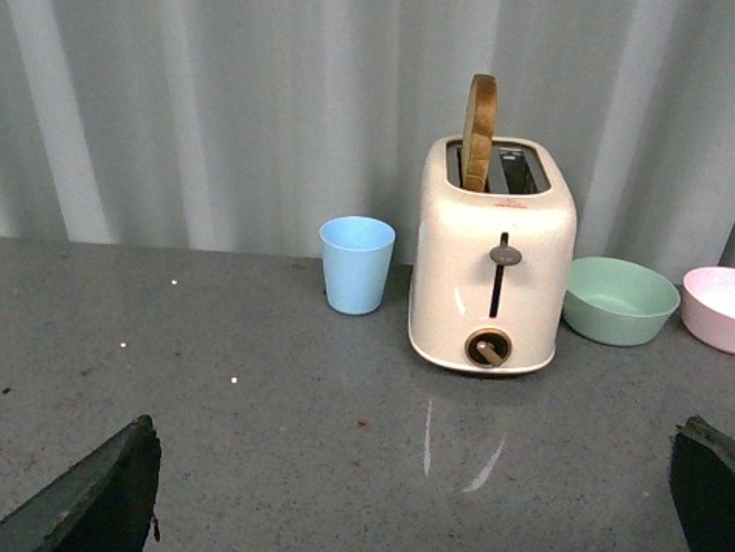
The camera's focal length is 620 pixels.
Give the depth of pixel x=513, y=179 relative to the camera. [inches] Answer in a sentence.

That's 23.1 inches.

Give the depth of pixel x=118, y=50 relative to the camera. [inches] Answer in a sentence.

That's 26.8 inches.

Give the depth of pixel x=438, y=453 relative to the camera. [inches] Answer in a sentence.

That's 18.9 inches.

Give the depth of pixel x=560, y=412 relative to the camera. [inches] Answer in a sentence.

That's 20.9 inches.

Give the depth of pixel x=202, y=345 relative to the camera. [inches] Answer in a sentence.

That's 23.3 inches.

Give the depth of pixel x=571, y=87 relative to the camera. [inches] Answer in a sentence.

That's 26.2 inches.

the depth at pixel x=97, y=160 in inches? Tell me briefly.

Around 28.3 inches.

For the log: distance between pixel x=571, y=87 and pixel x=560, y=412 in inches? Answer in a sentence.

That's roughly 13.7 inches.

